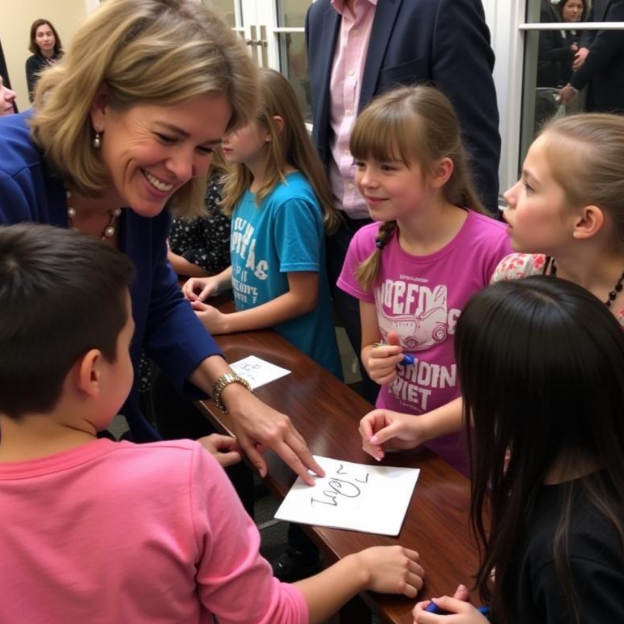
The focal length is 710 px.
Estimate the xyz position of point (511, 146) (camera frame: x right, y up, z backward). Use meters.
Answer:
(0.64, 0.53, -2.27)

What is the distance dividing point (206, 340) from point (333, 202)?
2.66ft

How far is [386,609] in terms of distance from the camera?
38.2 inches

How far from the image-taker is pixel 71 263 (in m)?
0.73

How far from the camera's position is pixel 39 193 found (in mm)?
1025

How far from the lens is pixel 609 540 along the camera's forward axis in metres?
0.77

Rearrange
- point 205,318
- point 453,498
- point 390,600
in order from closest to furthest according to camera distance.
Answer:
point 390,600, point 453,498, point 205,318

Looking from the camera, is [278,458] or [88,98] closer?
[88,98]

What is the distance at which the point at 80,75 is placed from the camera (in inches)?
39.4

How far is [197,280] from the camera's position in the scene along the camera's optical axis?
227cm

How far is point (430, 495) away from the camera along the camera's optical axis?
1193mm

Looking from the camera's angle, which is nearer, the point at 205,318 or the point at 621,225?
the point at 621,225

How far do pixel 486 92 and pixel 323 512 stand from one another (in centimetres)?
120

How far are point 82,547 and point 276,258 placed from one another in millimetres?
1352

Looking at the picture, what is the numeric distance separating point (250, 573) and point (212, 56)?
70 cm

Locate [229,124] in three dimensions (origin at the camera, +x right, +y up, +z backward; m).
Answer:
(-0.13, 0.30, -1.11)

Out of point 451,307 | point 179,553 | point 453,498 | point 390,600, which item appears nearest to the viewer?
point 179,553

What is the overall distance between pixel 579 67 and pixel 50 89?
1572mm

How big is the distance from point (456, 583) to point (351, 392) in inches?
24.4

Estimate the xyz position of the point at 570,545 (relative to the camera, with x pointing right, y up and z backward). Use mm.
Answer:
(276, -250, -771)

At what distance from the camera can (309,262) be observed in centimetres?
191

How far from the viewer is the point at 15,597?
0.70 metres

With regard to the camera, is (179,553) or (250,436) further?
(250,436)
